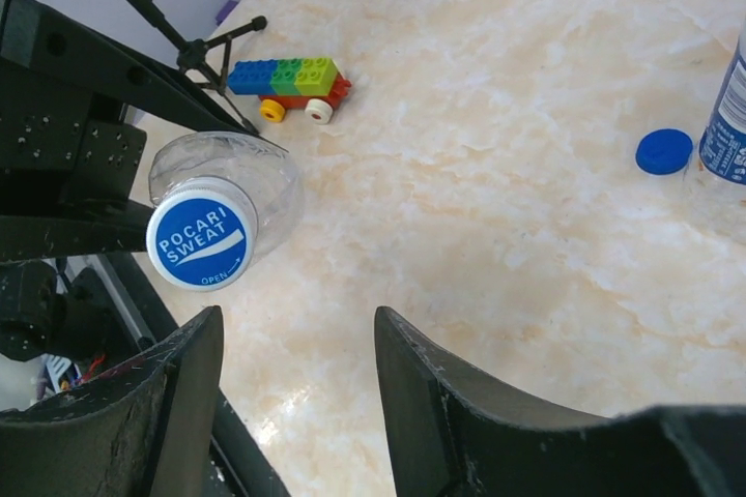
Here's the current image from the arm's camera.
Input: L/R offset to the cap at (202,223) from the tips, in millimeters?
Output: Roughly 25 mm left for the cap at (202,223).
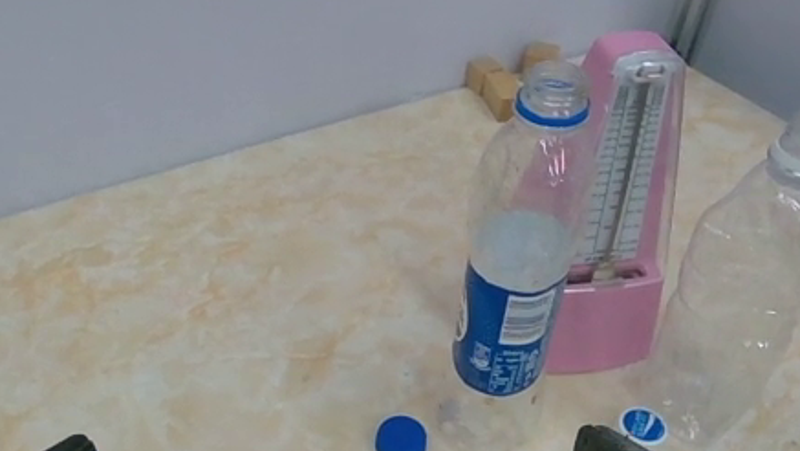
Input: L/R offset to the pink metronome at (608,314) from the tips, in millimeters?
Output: Roughly 168 mm right for the pink metronome at (608,314).
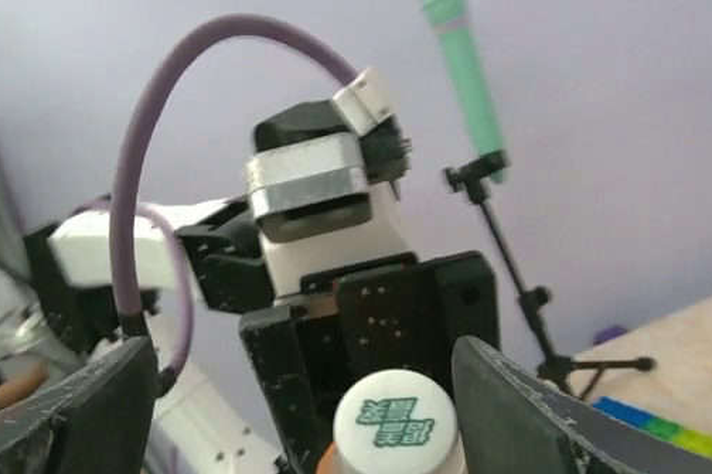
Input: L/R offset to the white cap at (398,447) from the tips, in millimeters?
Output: Roughly 22 mm right for the white cap at (398,447).
